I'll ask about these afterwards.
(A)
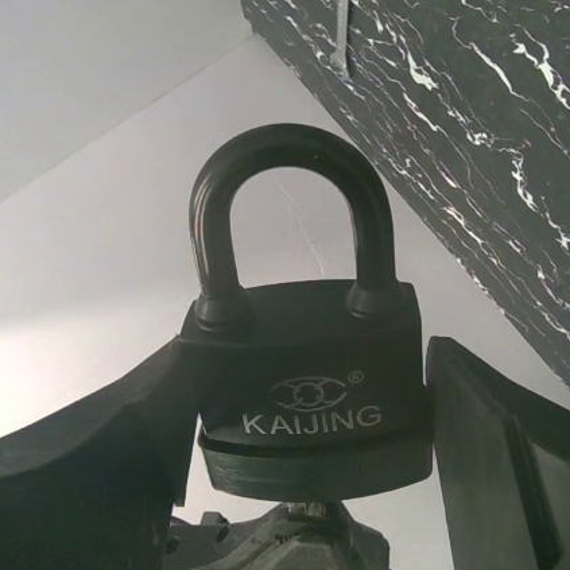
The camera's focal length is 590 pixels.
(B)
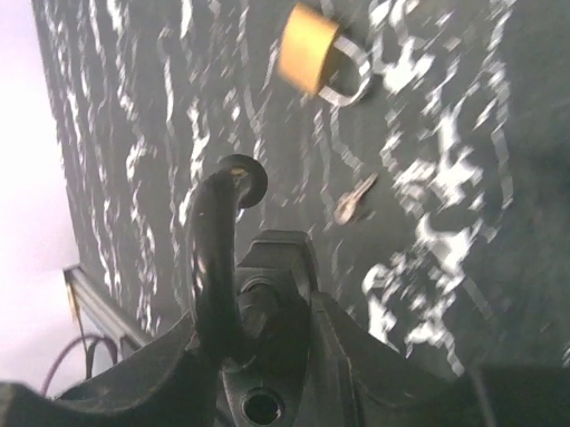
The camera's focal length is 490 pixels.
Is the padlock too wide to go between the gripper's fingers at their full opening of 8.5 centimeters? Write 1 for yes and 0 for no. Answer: 0
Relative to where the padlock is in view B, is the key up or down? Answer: down
